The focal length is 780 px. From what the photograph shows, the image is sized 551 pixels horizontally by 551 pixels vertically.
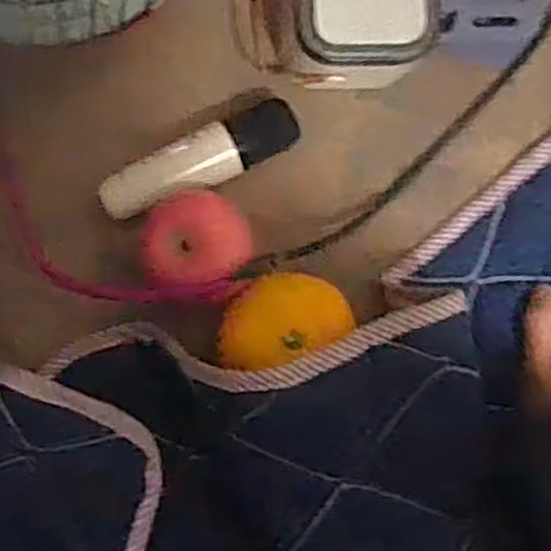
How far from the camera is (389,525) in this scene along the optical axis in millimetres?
498

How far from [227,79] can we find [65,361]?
222 millimetres

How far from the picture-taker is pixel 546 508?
1.645ft

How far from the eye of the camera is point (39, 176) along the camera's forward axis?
512 mm

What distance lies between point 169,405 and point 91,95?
0.217 m

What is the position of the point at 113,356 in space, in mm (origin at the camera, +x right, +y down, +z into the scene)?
(-104, 51, 498)

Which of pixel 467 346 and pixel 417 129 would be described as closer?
pixel 467 346

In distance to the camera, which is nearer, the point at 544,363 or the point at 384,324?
the point at 384,324

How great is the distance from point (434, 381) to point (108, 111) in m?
0.274

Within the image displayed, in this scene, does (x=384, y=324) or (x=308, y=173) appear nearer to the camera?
(x=384, y=324)

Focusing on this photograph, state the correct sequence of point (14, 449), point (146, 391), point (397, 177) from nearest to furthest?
point (14, 449) → point (146, 391) → point (397, 177)

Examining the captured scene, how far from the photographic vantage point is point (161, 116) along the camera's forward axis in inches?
21.10

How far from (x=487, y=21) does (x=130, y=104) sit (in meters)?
0.254

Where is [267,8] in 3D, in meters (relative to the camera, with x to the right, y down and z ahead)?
(-0.005, -0.185, 0.526)

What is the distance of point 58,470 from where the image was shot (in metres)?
0.452

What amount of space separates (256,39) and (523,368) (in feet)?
0.902

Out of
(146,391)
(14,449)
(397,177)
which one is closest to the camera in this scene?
(14,449)

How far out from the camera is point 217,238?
18.88 inches

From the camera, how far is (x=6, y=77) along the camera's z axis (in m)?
0.504

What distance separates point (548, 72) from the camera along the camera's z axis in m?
0.569

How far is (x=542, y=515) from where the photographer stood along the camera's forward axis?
19.73 inches

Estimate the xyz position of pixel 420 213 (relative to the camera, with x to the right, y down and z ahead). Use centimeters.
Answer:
(9.5, -4.4, 55.4)

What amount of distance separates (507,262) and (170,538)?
0.279 metres
